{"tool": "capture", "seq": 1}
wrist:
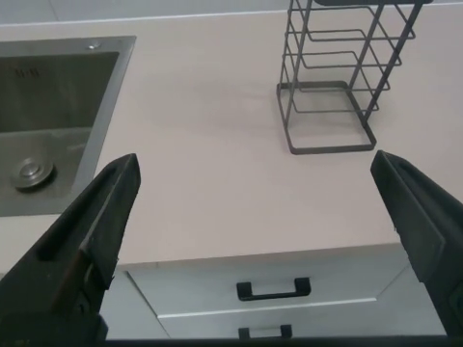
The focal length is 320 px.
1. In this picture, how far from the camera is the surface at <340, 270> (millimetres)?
422
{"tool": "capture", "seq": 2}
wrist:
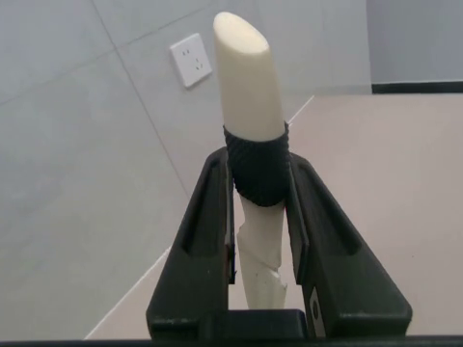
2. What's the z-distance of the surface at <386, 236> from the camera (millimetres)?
555
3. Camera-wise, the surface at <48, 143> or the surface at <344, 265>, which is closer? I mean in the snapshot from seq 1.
surface at <344, 265>
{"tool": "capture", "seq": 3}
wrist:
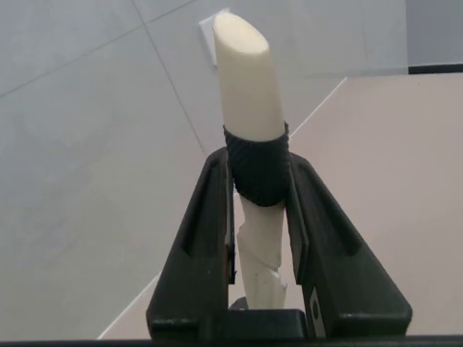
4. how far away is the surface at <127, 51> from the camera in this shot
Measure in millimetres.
501
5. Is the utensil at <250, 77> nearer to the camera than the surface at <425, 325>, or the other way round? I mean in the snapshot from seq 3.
utensil at <250, 77>
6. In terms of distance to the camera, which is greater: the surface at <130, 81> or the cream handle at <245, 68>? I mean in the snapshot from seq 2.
surface at <130, 81>
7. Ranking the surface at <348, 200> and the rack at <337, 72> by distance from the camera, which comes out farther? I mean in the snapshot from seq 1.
rack at <337, 72>
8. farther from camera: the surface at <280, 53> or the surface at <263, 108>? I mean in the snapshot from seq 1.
surface at <280, 53>
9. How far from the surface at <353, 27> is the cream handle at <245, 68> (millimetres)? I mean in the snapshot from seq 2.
1407
